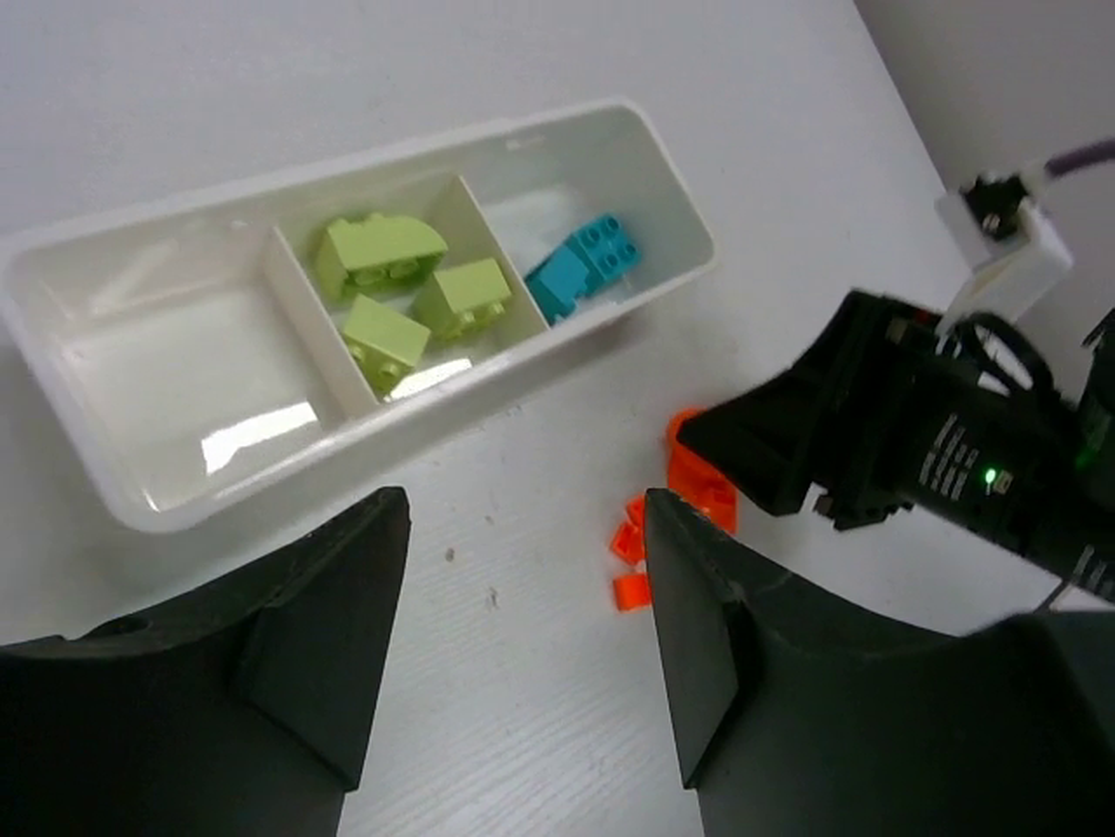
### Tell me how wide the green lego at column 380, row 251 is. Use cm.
3 centimetres

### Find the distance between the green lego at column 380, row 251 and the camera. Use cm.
28 centimetres

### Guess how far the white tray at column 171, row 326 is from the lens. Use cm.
26 centimetres

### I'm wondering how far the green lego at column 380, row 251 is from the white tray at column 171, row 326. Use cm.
9 centimetres

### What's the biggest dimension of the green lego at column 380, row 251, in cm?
5 centimetres

